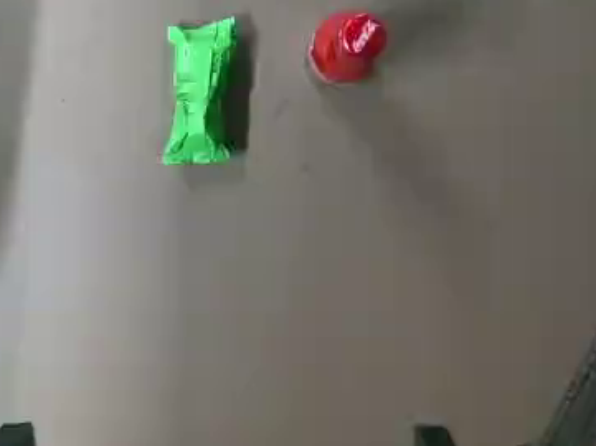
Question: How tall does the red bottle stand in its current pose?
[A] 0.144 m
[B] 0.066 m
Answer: [A]

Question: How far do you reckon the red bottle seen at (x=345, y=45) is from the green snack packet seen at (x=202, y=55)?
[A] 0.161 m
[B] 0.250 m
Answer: [A]

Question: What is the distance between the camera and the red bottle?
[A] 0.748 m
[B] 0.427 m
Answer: [B]

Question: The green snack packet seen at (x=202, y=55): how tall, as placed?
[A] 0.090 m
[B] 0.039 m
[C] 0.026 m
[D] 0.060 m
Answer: [C]

